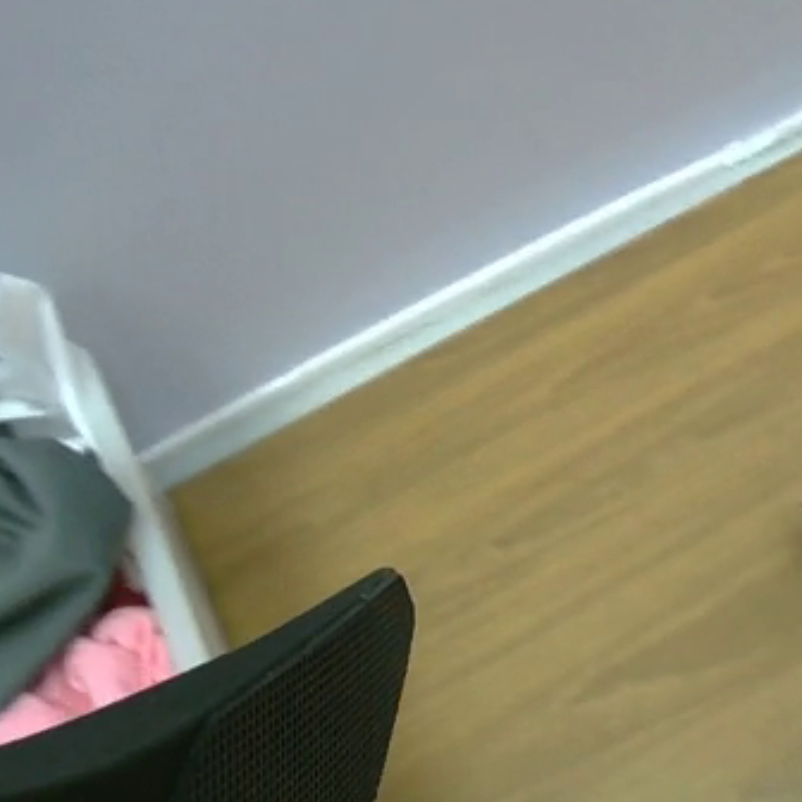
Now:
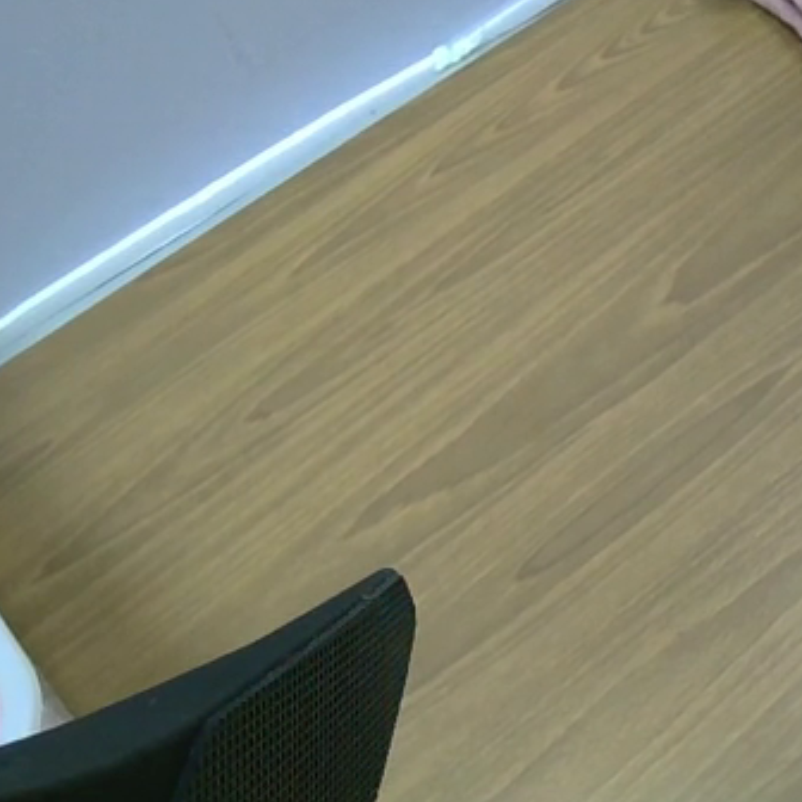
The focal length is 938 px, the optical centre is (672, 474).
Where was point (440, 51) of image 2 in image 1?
[732, 149]
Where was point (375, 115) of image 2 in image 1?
[659, 216]
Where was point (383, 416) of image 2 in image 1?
[626, 574]
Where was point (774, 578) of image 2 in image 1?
out of view
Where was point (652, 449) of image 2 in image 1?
out of view
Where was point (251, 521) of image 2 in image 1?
[484, 660]
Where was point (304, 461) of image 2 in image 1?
[542, 606]
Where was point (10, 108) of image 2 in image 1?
[321, 200]
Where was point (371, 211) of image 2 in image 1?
[642, 329]
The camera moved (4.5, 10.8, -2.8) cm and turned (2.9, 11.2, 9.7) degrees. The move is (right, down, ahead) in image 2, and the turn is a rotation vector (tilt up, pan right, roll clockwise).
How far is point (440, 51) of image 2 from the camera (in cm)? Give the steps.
In image 1: (732, 149)
Lens distortion: small
With the camera's turn undone = (732, 149) rotated by (-2.9, -11.2, -9.7) degrees = (497, 208)
Disparity in y = 208 - 51 = 157 px
Pixels from centre = 208 - 474 = -266 px
Depth = (focal length * move down - pixels from centre * move ahead) / disparity = (938 * 10.8 - (-266) * (-2.8)) / 157 = (10130.4 - 744.8) / 157 = 9385.6 / 157 = 59.8 cm
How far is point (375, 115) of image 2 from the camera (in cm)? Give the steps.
In image 1: (659, 216)
Lens distortion: small
With the camera's turn undone = (659, 216) rotated by (-2.9, -11.2, -9.7) degrees = (434, 282)
Disparity in y = 282 - 115 = 167 px
Pixels from centre = 282 - 474 = -192 px
Depth = (focal length * move down - pixels from centre * move ahead) / disparity = (938 * 10.8 - (-192) * (-2.8)) / 167 = (10130.4 - 537.6) / 167 = 9592.8 / 167 = 57.4 cm
